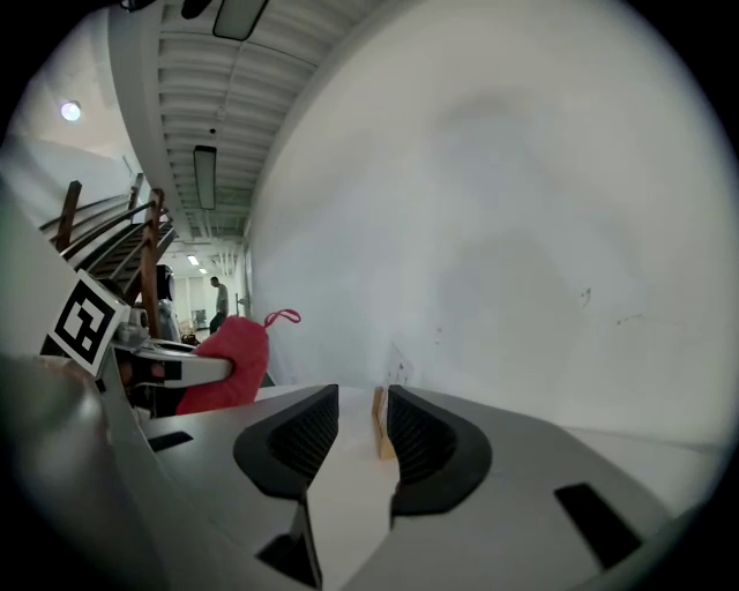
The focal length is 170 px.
I need the depth offset of the spot at pixel (335,229) relative to the spot at pixel (365,274), please. (Unit: cm) Number only.
8.3

Estimate, in the real 3D scene, the distance from the spot at pixel (380,239) to the spot at pixel (494,180). (Unit: cm) Number only.
26.2

What's the distance between the spot at pixel (343,372) and the spot at pixel (364,214) in cm? Number only.
51.0

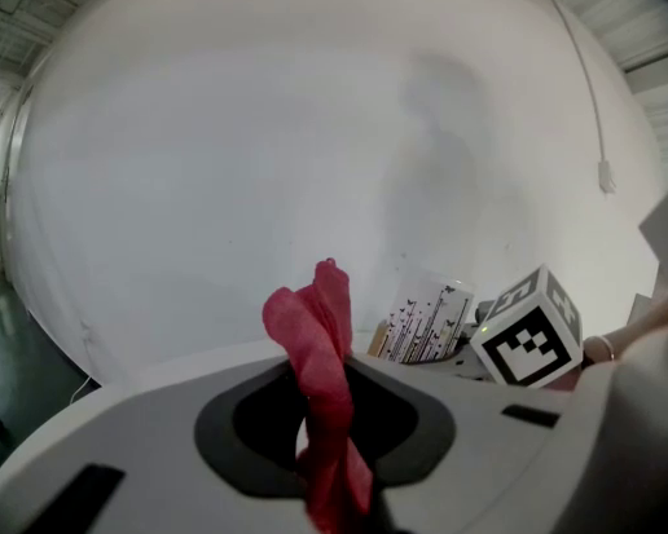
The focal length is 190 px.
Estimate, in the real 3D scene, the distance from the cloth seen at (322,375) to the spot at pixel (295,234). (Unit: cm) Number only.
28.9

What's the distance between the spot at pixel (290,248) and the spot at pixel (321,225) in cm? Number only.
7.1

